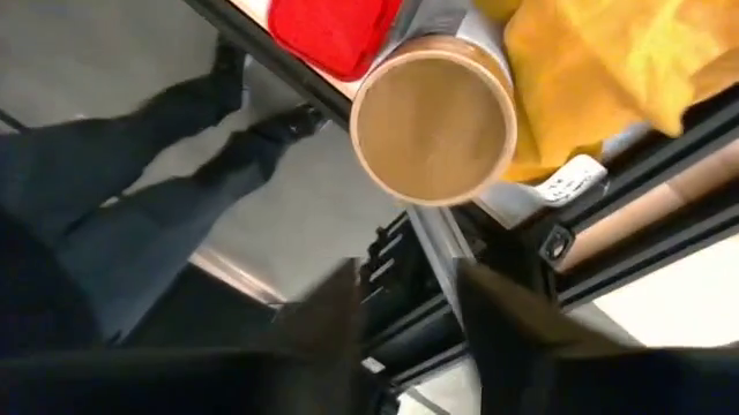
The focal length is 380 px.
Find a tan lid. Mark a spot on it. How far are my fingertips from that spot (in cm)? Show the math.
Where the fingertips would meet: at (413, 272), depth: about 10.9 cm
Tan lid: at (432, 111), depth: about 13.4 cm
Ahead = object depth - fingertip depth = 13.4 - 10.9 = 2.5 cm
Right of the fingertips: about 0.9 cm
Down from the fingertips: about -5.3 cm
Total distance = sqrt(ahead^2 + right^2 + down^2) = sqrt(2.5^2 + 0.9^2 + (-5.3)^2) = 5.9 cm
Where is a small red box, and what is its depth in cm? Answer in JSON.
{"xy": [331, 30], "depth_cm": 15.2}
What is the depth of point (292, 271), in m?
1.647
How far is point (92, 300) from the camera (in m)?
0.634
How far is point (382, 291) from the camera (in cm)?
38.4
